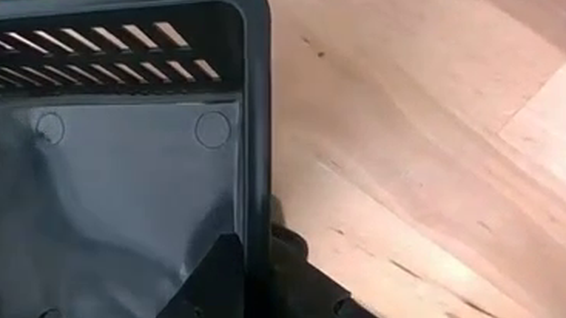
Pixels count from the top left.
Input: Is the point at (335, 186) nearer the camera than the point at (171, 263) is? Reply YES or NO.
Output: NO.
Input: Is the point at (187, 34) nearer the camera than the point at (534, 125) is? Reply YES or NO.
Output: YES.
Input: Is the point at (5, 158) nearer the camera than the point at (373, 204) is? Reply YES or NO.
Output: YES.
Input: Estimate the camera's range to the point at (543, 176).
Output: Around 200 mm.
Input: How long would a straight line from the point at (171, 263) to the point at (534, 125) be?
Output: Around 139 mm.
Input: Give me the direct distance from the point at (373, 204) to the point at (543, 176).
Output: Around 61 mm.
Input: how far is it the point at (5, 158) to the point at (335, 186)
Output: Around 134 mm.
